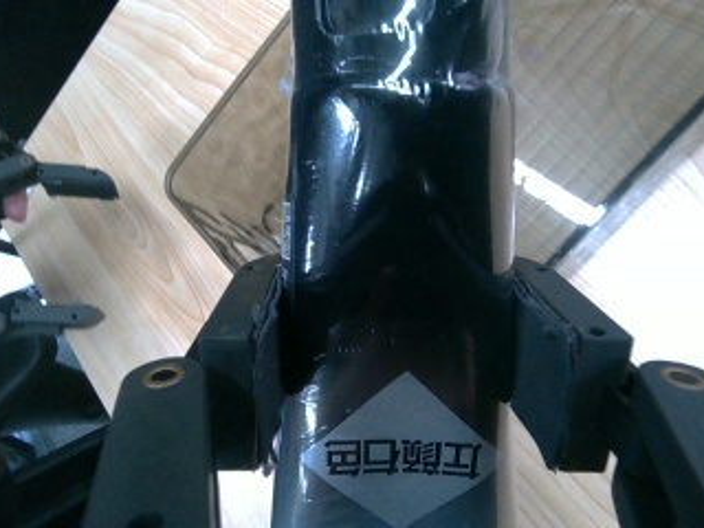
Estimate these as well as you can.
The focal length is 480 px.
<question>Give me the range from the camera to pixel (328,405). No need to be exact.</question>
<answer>80 millimeters</answer>
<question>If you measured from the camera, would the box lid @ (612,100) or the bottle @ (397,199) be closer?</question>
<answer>the bottle</answer>
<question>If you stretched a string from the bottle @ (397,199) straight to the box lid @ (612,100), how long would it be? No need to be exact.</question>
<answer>190 millimeters</answer>
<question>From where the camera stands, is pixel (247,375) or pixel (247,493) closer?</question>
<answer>pixel (247,375)</answer>
